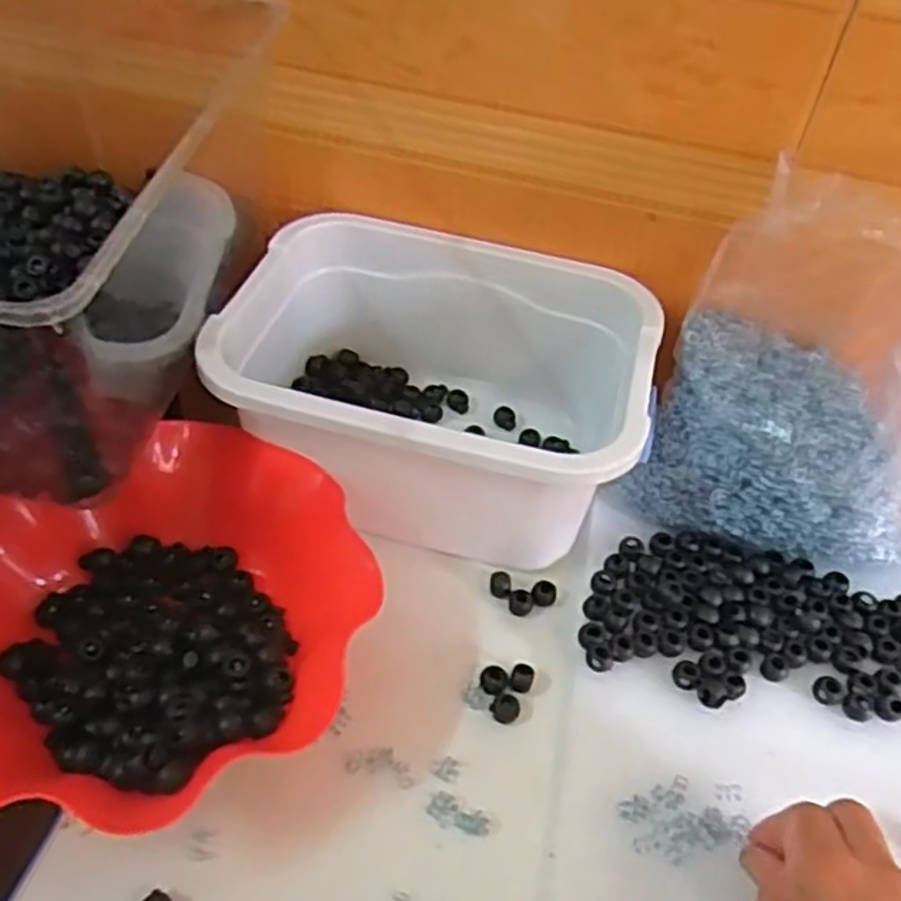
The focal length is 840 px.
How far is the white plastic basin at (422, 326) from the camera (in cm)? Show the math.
Edges: (200, 329), (647, 441)
Real span ≈ 29.3 cm
Span in the image = sqrt((647 - 200)^2 + (441 - 329)^2) = 461 px
Depth = focal length * real span / span in the image = 840 * 29.3 / 461 = 53.4 cm
